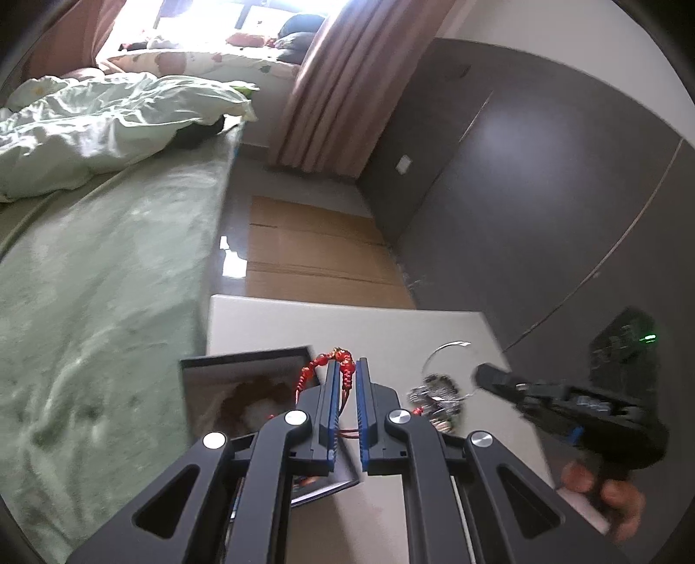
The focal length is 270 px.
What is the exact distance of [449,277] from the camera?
972 millimetres

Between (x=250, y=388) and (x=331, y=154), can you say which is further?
(x=331, y=154)

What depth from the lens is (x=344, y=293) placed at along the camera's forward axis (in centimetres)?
101.7

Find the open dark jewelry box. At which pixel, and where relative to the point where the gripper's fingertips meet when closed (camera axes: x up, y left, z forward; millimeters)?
[243,390], offset (-43, 86, 71)

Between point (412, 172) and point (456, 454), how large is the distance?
133.3cm

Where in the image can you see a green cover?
[108,269]

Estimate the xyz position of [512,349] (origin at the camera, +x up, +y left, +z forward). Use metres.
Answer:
(-0.161, -0.510, 0.702)

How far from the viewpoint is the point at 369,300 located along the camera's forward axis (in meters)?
1.046

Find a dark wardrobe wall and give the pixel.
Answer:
[542, 195]

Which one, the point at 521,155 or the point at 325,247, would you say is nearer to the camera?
the point at 521,155

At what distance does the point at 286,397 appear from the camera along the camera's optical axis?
0.221 meters

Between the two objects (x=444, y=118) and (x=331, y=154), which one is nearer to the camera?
(x=444, y=118)

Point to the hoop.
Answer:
(447, 347)

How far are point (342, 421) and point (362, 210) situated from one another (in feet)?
4.646

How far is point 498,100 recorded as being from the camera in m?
0.699

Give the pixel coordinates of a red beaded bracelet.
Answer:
(347, 367)

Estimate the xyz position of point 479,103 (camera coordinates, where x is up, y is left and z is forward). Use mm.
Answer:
(800, -545, 783)

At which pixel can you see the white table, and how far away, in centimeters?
(347,321), 32.6 centimeters

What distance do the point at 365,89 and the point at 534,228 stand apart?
115.5cm

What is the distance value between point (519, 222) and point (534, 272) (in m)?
0.171

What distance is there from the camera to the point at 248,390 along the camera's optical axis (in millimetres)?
205

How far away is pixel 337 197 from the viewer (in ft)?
4.899

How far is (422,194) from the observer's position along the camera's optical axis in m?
1.125
